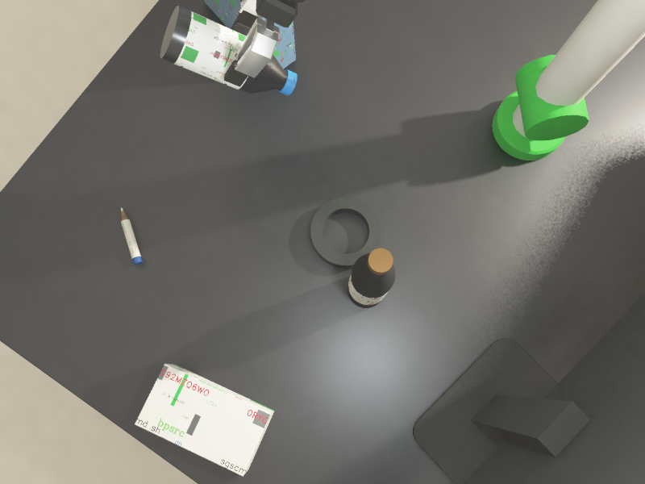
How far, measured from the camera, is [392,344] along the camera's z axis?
0.887 meters

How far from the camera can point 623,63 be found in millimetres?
1004

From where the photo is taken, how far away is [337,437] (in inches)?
33.63

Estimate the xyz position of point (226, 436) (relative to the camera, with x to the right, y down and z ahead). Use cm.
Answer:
(-13.4, 27.2, 79.4)

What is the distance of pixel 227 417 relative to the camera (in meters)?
0.800

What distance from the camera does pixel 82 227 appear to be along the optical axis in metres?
0.930

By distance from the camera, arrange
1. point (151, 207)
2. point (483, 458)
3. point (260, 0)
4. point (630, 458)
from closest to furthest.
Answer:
point (630, 458)
point (260, 0)
point (483, 458)
point (151, 207)

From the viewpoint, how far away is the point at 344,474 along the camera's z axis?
2.762 ft

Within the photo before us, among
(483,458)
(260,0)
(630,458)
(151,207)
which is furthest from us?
(151,207)

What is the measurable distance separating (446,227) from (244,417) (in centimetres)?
43.6

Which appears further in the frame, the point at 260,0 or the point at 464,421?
the point at 464,421

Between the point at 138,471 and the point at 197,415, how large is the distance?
894 millimetres

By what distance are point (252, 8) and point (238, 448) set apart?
0.579 metres

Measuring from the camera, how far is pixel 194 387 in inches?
31.86

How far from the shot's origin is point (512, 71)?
3.280 feet

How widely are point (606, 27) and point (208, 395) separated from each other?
697 mm

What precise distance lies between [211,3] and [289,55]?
0.173 m

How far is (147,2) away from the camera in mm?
1887

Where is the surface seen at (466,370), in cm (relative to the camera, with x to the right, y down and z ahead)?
(22.2, 19.8, 87.0)

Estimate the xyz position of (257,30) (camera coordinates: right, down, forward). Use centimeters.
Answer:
(-6.8, -22.3, 59.6)

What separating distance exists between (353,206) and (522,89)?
1.031 ft

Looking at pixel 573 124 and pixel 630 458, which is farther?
pixel 573 124

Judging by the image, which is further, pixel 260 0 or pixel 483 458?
pixel 483 458
